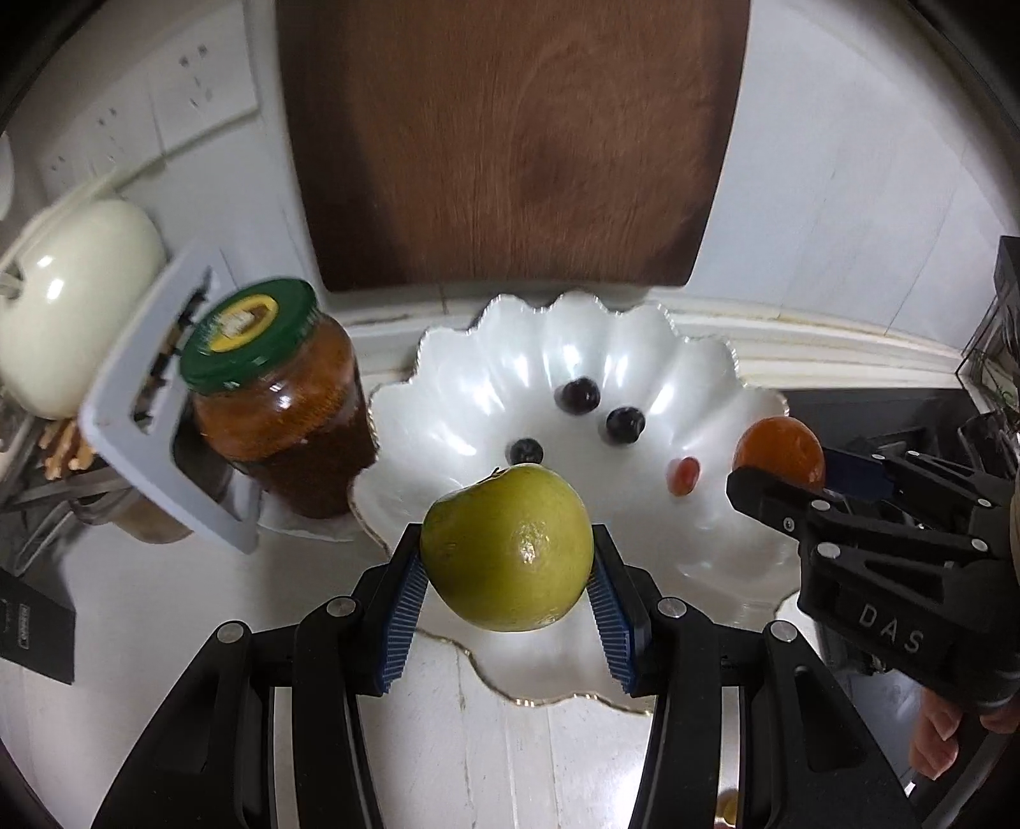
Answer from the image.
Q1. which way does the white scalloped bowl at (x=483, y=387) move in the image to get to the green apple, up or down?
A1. Down.

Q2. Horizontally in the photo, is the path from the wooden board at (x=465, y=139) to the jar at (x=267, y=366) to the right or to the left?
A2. Left.

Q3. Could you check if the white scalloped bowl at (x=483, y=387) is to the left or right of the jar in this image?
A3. Right.

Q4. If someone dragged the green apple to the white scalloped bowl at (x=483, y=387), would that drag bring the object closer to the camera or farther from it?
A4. Farther.

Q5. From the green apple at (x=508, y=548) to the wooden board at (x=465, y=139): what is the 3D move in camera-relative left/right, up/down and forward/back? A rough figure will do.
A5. Left 2 cm, up 19 cm and forward 9 cm.

